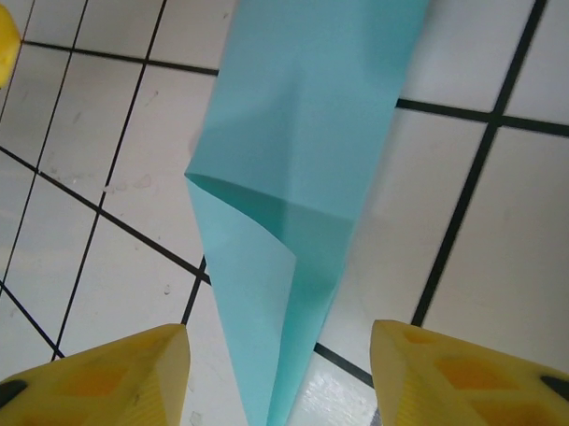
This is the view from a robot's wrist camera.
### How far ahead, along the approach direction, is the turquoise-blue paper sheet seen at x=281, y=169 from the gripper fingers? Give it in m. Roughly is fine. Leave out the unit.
0.09

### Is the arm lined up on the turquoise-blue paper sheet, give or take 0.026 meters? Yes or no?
Yes.

